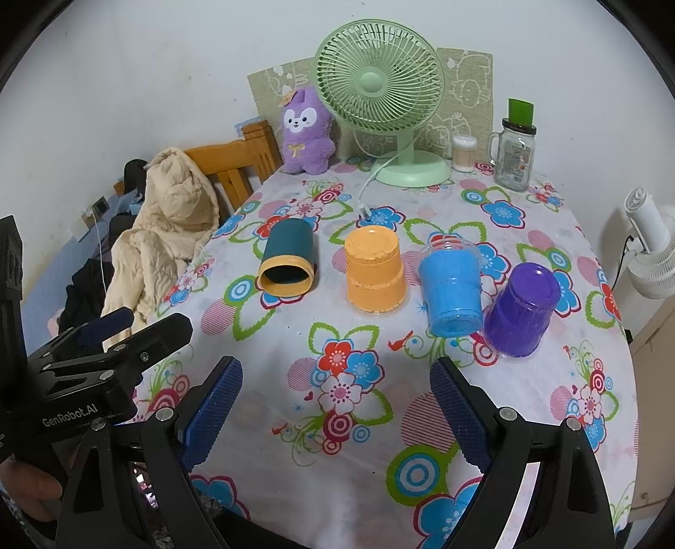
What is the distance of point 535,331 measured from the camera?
0.179 metres

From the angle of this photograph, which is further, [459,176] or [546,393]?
[459,176]

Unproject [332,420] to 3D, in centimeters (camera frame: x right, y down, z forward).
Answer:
(-0.3, 12.1, 21.9)

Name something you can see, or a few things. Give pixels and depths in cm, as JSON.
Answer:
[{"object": "cotton swab jar", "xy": [464, 152], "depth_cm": 45.0}, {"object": "green desk fan", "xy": [379, 93], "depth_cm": 31.1}, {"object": "orange cup", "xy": [375, 270], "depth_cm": 24.4}, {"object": "purple cup", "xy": [521, 312], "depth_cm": 17.8}, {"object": "blue cup", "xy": [454, 293], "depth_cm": 22.2}]

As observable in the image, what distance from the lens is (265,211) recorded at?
500 millimetres

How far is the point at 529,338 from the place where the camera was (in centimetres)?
18.6

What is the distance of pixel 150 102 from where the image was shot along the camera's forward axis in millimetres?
552

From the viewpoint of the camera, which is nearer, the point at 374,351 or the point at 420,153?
the point at 374,351

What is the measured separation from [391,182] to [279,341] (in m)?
0.375

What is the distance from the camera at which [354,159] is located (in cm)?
60.6

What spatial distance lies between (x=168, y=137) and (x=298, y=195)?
0.639 m

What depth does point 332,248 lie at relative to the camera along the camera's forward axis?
0.378 m

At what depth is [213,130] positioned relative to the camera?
638 mm

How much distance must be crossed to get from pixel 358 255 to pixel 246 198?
689mm

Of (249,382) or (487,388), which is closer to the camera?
(487,388)

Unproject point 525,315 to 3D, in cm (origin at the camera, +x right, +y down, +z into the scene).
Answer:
(16.0, 2.2, 17.5)

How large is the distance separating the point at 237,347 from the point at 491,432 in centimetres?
28.7

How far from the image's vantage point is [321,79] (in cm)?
34.0
